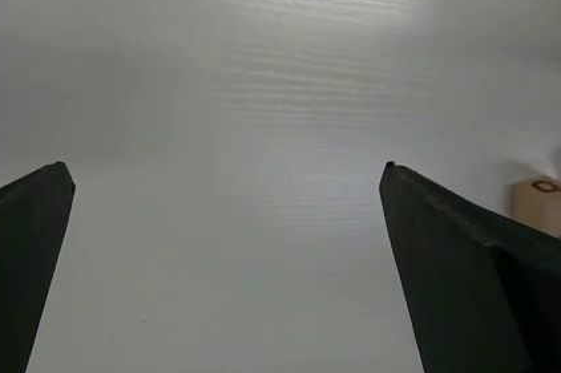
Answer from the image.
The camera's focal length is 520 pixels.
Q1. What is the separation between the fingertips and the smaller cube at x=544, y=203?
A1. 10.9 in

